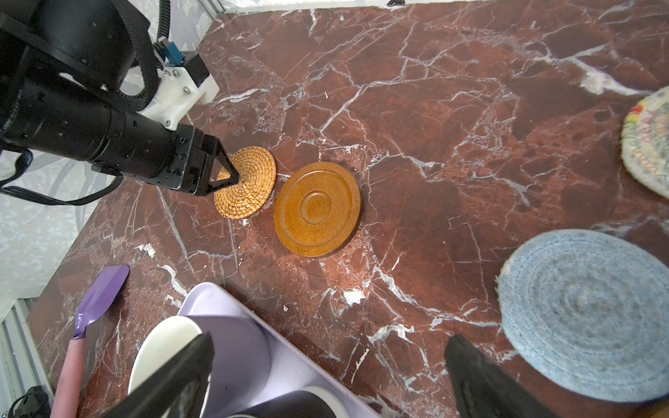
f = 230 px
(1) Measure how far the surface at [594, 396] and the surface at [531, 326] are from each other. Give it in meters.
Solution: 0.045 meters.
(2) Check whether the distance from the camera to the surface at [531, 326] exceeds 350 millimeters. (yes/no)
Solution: No.
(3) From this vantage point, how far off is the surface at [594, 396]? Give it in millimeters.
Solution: 154 millimeters.
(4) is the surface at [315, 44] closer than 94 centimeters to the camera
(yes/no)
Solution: Yes.
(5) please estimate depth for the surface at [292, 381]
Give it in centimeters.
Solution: 23.0 centimeters.
